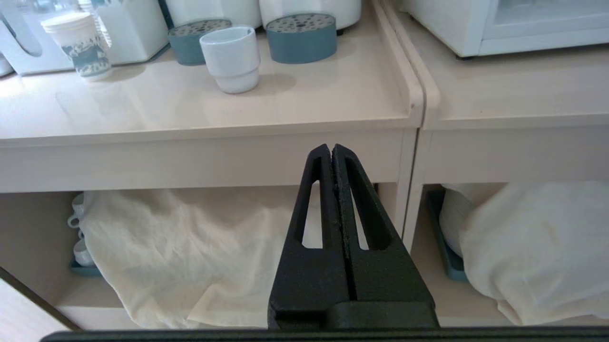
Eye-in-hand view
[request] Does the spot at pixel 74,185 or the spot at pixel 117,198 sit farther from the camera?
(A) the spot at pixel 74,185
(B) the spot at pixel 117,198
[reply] B
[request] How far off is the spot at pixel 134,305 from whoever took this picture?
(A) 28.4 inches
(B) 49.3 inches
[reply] A
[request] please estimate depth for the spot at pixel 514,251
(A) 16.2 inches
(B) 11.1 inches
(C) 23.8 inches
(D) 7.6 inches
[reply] C
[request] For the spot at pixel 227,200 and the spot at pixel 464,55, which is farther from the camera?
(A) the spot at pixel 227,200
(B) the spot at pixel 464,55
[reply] A
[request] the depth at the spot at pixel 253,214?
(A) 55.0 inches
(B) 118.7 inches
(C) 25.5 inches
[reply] C
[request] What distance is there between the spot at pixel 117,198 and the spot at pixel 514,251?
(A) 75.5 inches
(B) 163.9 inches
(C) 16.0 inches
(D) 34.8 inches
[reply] D
